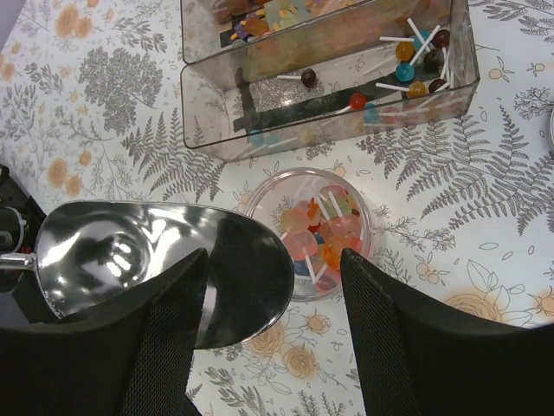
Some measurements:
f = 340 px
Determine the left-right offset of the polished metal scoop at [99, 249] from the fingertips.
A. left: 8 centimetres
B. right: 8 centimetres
A
